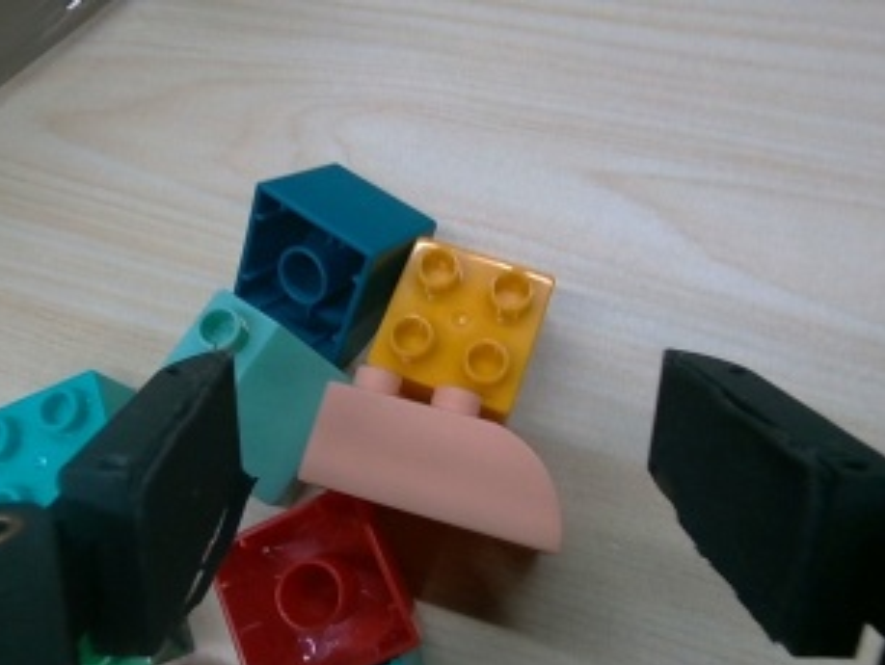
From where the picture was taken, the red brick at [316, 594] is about 11.9 centimeters away.
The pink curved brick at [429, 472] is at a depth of 11.1 centimeters.
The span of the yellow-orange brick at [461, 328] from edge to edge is 3.1 centimeters.
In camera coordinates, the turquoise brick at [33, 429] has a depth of 13.6 centimeters.
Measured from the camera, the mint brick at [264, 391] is 12.7 centimeters away.
